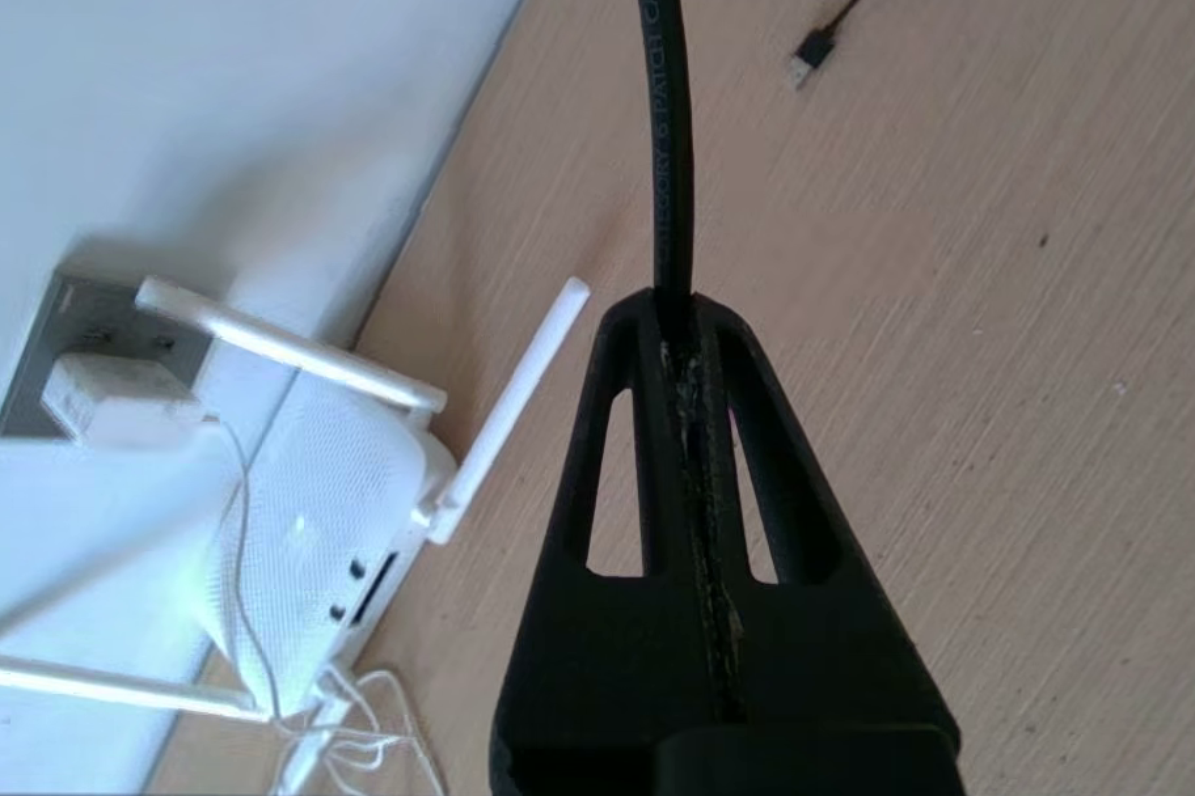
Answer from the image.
For the white adapter at 108,402, the width is 4.6 cm.
Comparing how far the white router at 309,532 and the white adapter at 108,402 are from the camera, the farther is the white router.
Measured from the camera, the grey wall socket at 39,361 is 39.1 cm away.
